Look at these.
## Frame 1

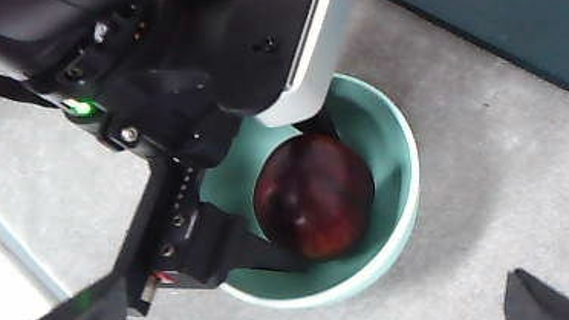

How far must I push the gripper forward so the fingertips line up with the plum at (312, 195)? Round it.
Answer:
About 18 cm.
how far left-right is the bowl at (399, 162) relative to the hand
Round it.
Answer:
Roughly 4 cm right.
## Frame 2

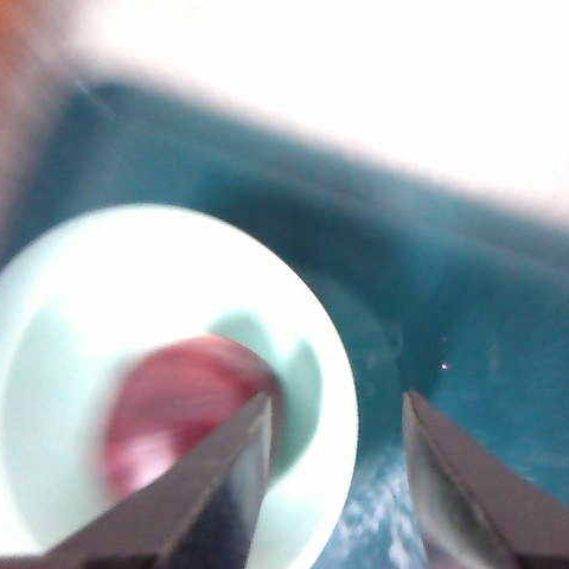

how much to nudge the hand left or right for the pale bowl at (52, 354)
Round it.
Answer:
10 cm left.
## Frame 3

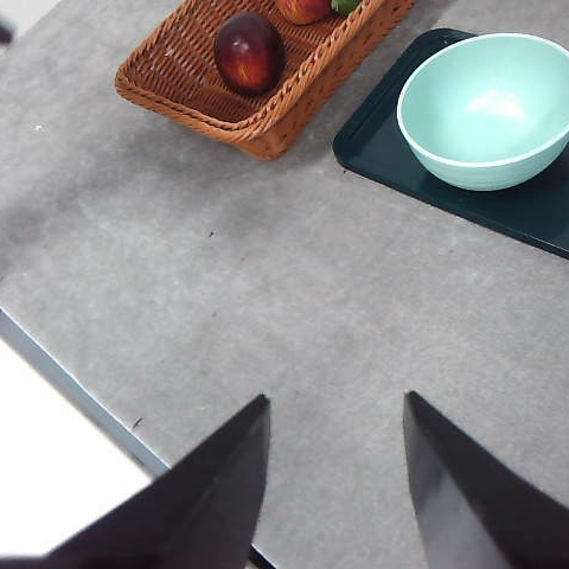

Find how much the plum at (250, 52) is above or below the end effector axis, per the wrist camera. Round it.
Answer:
Shift 9 cm up to line up.
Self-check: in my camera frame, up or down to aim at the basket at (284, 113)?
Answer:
Looks like up.
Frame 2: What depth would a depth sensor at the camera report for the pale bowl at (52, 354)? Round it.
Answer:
Looks like 18 cm.
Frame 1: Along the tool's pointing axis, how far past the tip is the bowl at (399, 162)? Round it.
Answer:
Looks like 20 cm.
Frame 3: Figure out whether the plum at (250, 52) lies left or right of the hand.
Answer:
Left!
